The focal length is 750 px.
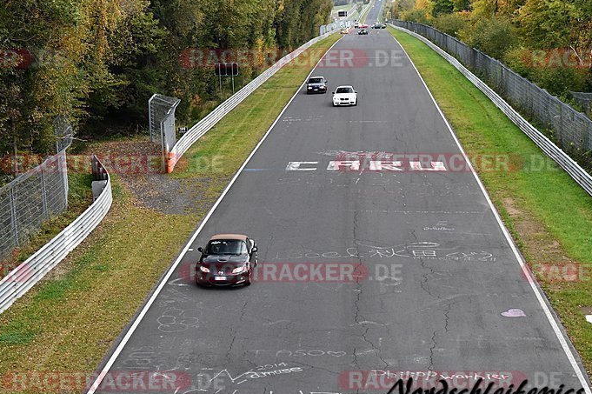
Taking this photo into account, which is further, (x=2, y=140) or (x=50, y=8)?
(x=2, y=140)

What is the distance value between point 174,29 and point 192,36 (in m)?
3.72

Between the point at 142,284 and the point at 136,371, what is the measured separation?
566 centimetres

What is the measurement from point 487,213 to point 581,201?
405cm

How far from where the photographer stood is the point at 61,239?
23.7 metres

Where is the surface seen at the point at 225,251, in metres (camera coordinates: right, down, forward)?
(-2.03, 1.58, 21.79)

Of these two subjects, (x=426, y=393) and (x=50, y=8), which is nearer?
(x=426, y=393)

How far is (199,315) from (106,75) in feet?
84.8

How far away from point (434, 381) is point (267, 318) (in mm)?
4961

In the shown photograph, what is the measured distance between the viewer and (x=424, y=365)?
53.2 ft

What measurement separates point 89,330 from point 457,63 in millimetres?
56554

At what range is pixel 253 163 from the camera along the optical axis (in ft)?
121

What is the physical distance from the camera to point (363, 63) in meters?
77.2

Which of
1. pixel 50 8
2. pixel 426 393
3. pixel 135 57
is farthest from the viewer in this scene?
pixel 135 57

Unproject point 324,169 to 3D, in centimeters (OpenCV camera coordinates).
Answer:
(133, -129, 3500)

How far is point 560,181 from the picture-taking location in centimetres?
3205

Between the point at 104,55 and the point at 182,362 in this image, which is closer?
the point at 182,362

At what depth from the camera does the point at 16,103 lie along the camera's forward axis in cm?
3028

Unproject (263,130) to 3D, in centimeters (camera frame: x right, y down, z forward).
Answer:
(-192, -395, 4499)

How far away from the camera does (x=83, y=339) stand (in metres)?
17.8

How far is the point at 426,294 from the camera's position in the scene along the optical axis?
20.5 metres

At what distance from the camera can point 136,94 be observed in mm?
48032

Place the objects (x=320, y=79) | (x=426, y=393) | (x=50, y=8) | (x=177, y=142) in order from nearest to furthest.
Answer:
(x=426, y=393)
(x=50, y=8)
(x=177, y=142)
(x=320, y=79)
